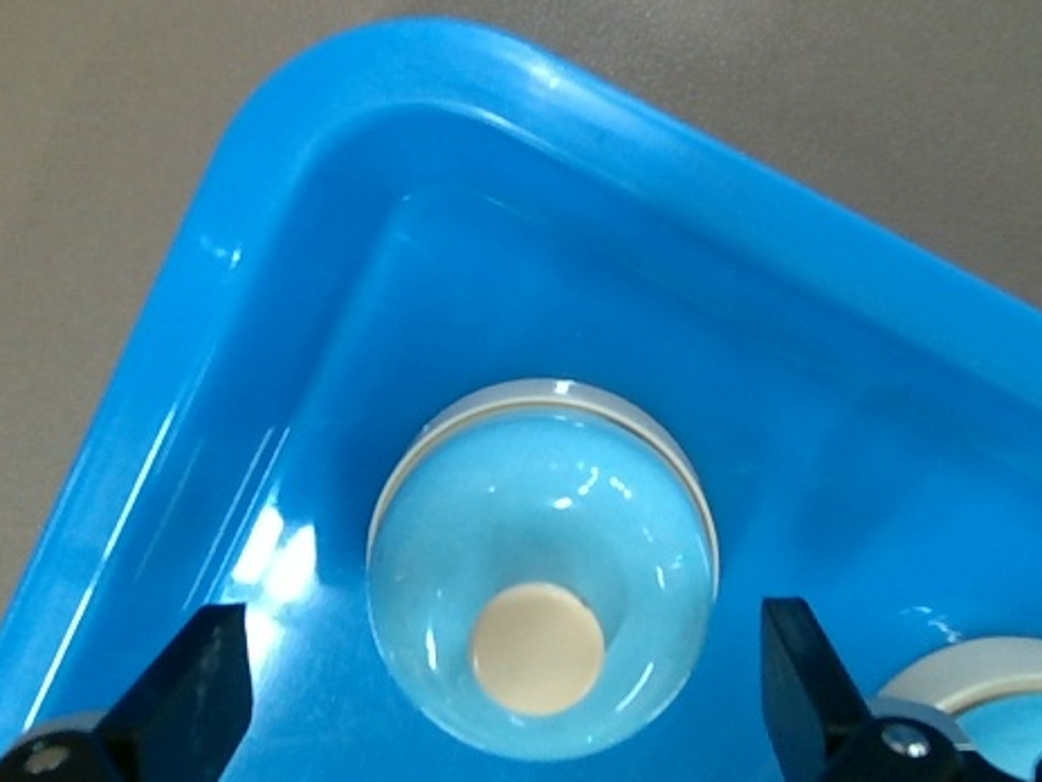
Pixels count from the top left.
What's the actual width across the pale blue bell located at (542, 569)? Give it in mm.
60
What's the distance to the pale blue bell located at (542, 569) from the camera position? Give it in mm.
135
